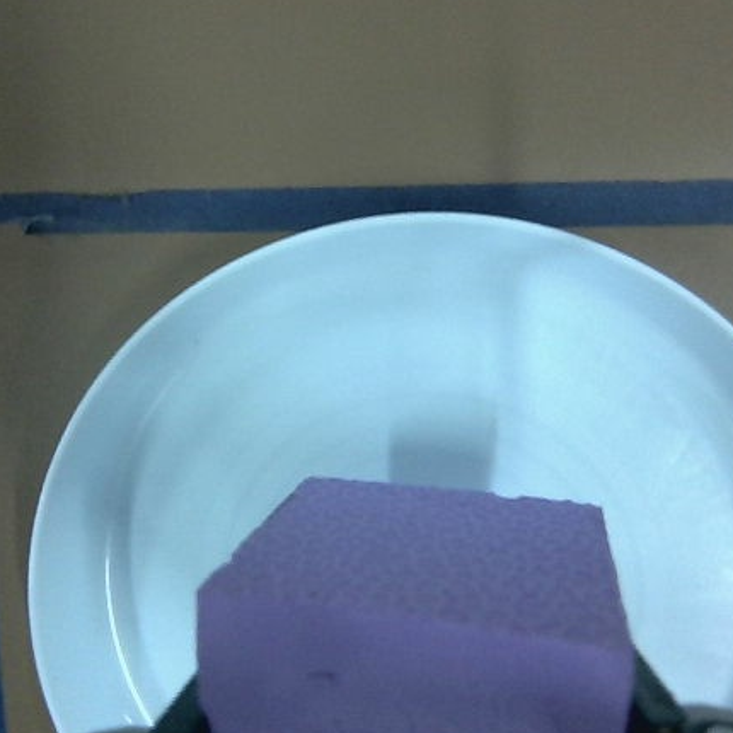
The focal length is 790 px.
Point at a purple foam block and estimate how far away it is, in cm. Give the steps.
Pixel: (396, 633)
Edge pixels: (198, 630), (626, 630)
Apparent size = 626 - 198 = 428 px
True size ≈ 6.3 cm
Depth = focal length * true size / apparent size = 790 * 6.3 / 428 = 11.6 cm
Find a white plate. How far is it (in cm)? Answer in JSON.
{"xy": [510, 357], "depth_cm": 19.1}
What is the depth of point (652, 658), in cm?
20.0
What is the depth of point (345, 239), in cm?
18.1
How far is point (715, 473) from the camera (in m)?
0.19
